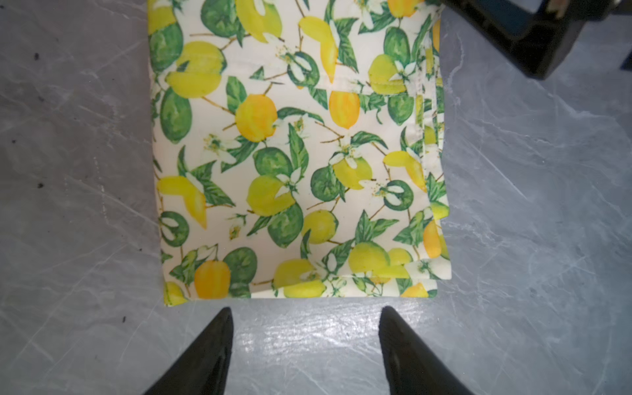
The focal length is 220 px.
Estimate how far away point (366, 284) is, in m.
0.135
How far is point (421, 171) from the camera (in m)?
0.146
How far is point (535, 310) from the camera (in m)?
0.178
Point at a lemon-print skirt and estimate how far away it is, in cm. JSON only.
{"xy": [297, 92], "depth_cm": 13.2}
